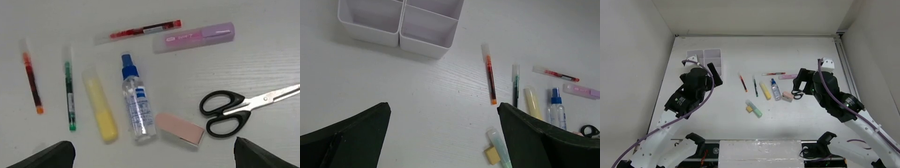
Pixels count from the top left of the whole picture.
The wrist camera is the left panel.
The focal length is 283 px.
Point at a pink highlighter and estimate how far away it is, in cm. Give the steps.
Pixel: (193, 38)
Opposite edges: (152, 46), (235, 30)
Span in the image = √((235 − 152)² + (46 − 30)²) = 85 px
Actual span ≈ 12.1 cm
Distance from the camera = focal length × actual span ÷ span in the image = 283 × 12.1 ÷ 85 = 40.3 cm
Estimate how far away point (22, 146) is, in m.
0.448
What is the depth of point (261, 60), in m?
0.385
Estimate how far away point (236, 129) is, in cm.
37.2
